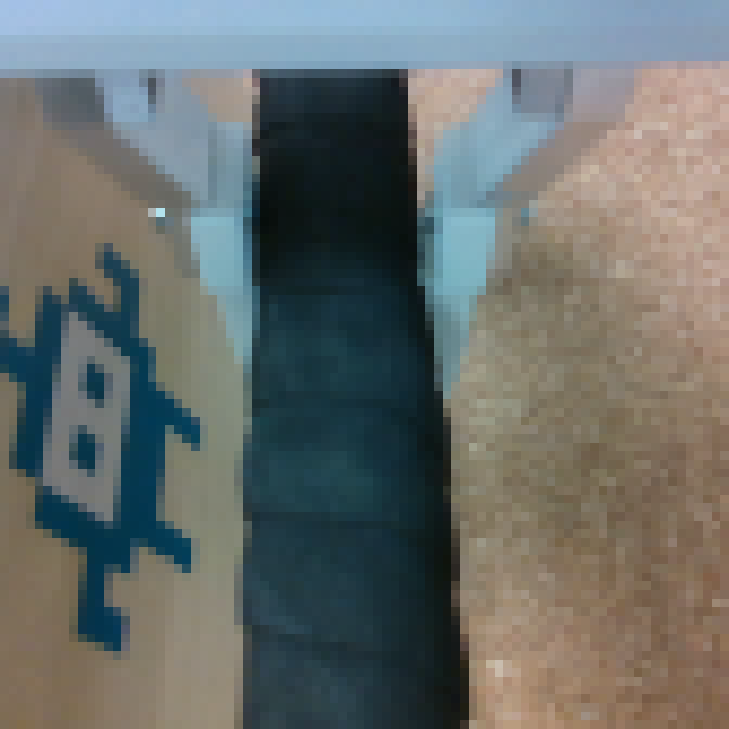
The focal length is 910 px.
From this vantage point, how far off is the spot at pixel (525,412), in centimetres? Round it. Tell me briefly.
That's 29 centimetres.
How far back from the lens is the spot at pixel (464,403), in centimetres? Round it. Tell me briefly.
Roughly 30 centimetres from the viewpoint.
Straight-line distance, the spot at pixel (525,412) to the spot at pixel (689,299), in centimetres? Round it. Tell me briefly.
Straight line: 6 centimetres.
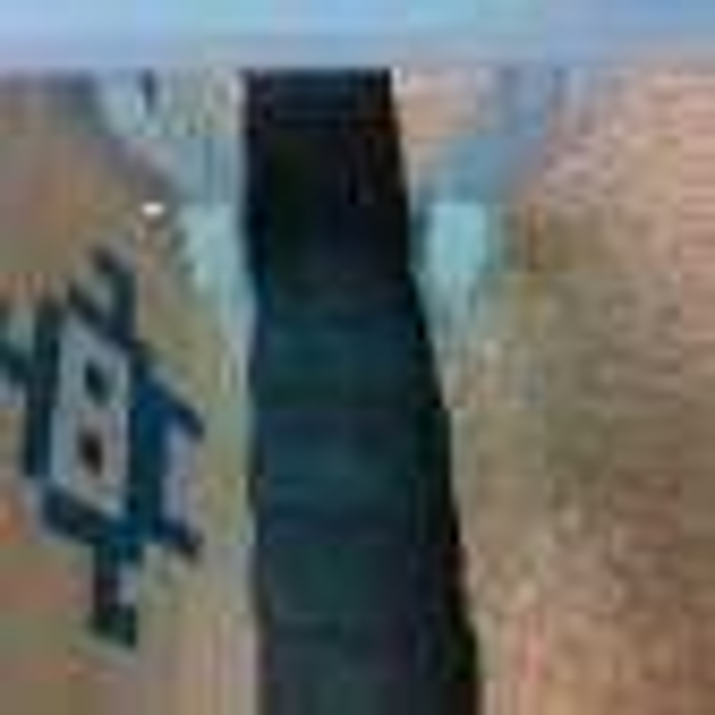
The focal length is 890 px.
From this vantage point, how far off is the spot at pixel (480,387), in centimetres? Round it. Tell me briefly.
That's 30 centimetres.
How far back from the lens is the spot at pixel (472,463), in centimetres? Round it. Tell me briefly.
Roughly 29 centimetres from the viewpoint.
Straight-line distance, the spot at pixel (472,463) to the spot at pixel (480,387), in centimetres? Round it. Tell me briefly.
Straight line: 3 centimetres.
